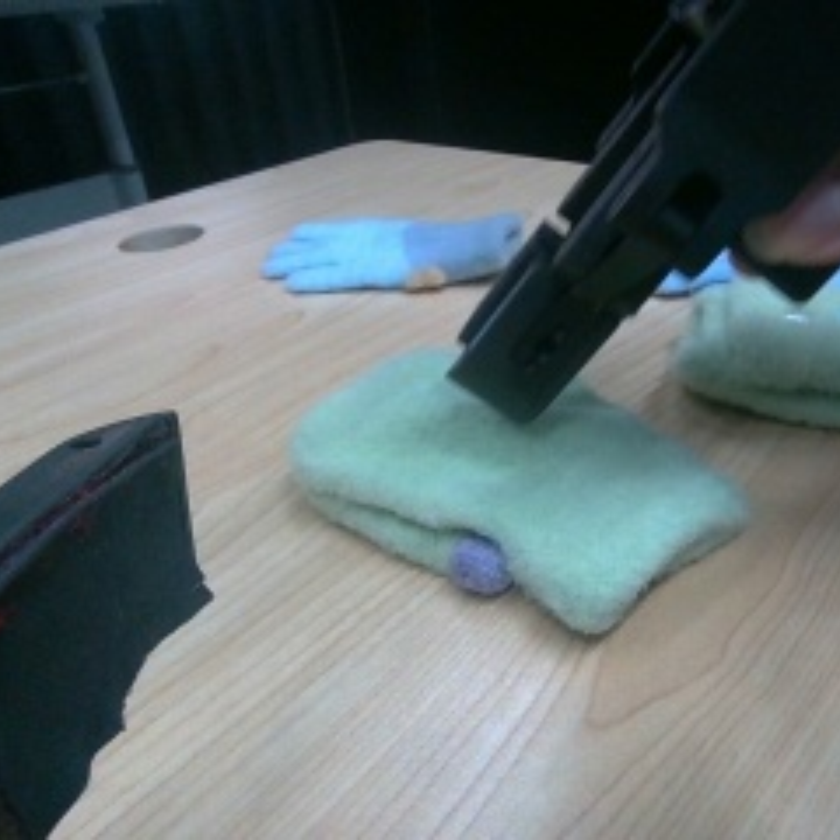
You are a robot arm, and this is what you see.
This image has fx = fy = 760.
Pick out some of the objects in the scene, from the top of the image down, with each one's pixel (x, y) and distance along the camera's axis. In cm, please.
- blue glove: [362, 253]; 37.6 cm
- green fuzzy cloth: [586, 505]; 18.2 cm

